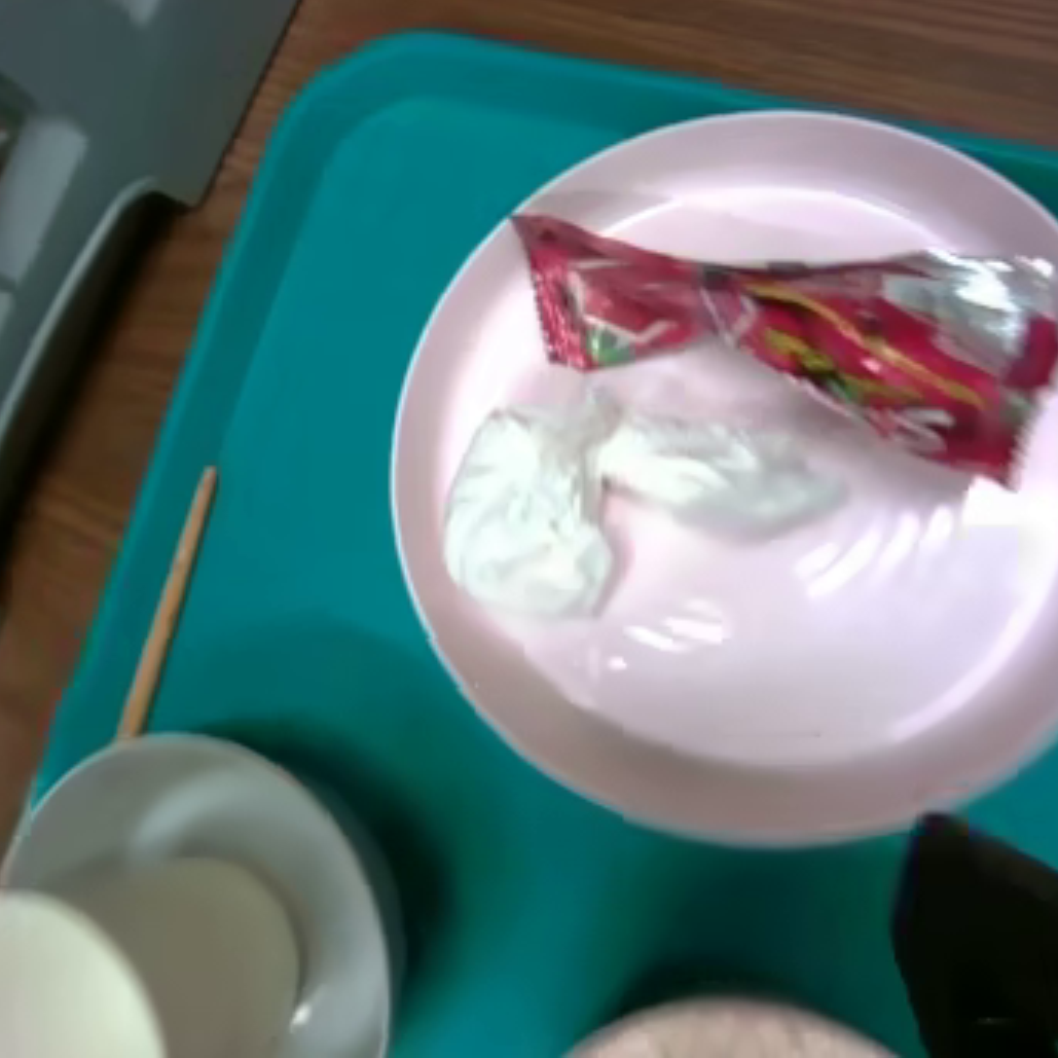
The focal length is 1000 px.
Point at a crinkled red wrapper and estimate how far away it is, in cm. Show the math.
Position in the image: (794, 316)
Edge pixels: (541, 327), (1057, 374)
Apparent span = √((1057 − 541)² + (374 − 327)²) = 518 px
Real span ≈ 12.5 cm
Distance = focal length × real span / apparent span = 1000 × 12.5 / 518 = 24.1 cm
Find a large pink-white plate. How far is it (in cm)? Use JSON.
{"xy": [889, 658], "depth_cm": 24.8}
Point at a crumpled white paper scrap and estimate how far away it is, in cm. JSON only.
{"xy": [587, 501], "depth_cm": 27.2}
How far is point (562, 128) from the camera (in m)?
0.300
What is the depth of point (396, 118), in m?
0.318
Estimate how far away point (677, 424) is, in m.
0.264
